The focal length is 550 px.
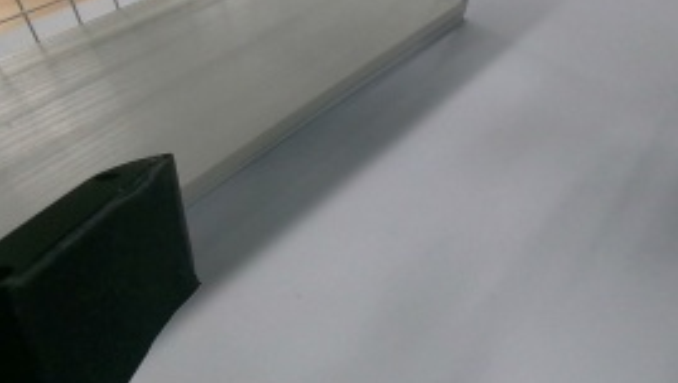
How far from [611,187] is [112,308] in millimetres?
255

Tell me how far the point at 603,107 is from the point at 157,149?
24.7cm

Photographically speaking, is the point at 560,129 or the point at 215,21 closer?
the point at 560,129

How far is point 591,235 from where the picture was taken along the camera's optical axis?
0.244 m

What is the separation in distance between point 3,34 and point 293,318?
275mm

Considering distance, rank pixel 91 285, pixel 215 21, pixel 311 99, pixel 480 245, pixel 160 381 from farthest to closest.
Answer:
pixel 215 21, pixel 311 99, pixel 480 245, pixel 160 381, pixel 91 285

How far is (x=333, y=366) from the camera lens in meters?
0.206

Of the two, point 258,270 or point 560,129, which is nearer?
point 258,270

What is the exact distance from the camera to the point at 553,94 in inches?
12.44

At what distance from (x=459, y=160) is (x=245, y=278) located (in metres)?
0.123

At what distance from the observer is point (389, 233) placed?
0.816 feet

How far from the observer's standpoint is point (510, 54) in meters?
0.345

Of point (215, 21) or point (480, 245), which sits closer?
point (480, 245)

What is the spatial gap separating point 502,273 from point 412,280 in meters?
0.040

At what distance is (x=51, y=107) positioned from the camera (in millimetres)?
291

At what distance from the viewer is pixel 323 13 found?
0.351 m

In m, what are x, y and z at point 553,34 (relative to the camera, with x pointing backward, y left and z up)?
(-0.361, -0.148, 0.109)

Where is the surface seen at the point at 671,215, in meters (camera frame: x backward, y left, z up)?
(-0.250, -0.164, -0.012)

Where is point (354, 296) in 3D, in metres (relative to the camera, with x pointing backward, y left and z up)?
(-0.227, -0.007, -0.043)

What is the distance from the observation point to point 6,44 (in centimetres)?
34.9

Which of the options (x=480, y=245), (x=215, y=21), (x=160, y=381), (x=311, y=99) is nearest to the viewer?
(x=160, y=381)

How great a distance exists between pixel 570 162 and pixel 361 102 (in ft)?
0.396

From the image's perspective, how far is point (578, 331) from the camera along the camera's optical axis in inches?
8.31
